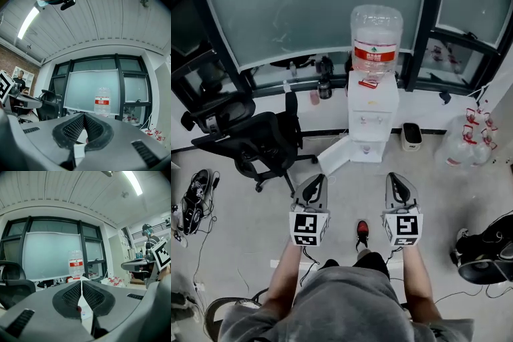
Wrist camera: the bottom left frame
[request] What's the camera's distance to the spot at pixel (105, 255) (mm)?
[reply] 1890 mm.
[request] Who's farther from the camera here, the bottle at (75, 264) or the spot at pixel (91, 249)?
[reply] The spot at pixel (91, 249).
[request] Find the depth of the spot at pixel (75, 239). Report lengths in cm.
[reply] 144.8 cm.
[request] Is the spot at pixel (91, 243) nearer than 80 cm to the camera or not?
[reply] No.
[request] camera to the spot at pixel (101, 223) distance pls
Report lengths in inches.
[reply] 71.2 in.
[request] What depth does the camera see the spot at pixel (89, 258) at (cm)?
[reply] 159.7 cm.
